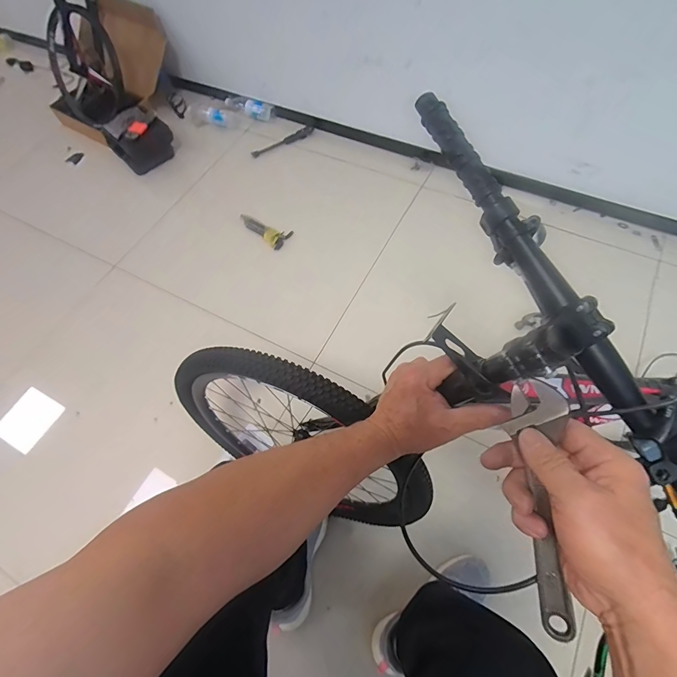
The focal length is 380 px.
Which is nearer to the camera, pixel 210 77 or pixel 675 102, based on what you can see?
pixel 675 102

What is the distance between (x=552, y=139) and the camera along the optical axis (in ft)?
4.202

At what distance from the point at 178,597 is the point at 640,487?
11.97 inches

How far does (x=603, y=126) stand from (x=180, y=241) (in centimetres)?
143.0

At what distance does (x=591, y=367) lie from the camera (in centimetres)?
33.9

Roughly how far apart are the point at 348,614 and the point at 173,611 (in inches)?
29.12

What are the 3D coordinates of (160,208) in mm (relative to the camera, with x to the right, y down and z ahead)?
(-700, -510, 1484)

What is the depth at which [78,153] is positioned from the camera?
150.3 centimetres

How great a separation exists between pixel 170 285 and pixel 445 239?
961 millimetres

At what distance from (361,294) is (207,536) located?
0.983 metres

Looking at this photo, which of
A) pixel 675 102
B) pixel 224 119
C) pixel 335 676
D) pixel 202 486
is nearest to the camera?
pixel 202 486

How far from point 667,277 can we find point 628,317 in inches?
11.42

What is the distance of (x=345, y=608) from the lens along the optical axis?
0.825 m

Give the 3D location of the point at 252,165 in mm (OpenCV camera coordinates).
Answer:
(-337, -672, 1472)

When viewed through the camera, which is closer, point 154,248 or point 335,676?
point 335,676

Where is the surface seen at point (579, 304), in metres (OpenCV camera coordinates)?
(0.211, -0.030, 0.331)

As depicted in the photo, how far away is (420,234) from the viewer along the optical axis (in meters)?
1.279

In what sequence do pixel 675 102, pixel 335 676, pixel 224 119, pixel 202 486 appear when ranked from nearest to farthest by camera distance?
pixel 202 486 → pixel 335 676 → pixel 675 102 → pixel 224 119

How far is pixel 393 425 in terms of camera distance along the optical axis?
1.284ft

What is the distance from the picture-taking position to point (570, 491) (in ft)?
0.825

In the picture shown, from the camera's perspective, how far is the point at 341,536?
0.897 meters

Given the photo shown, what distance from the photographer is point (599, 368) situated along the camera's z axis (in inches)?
13.30

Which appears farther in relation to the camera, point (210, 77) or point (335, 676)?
point (210, 77)
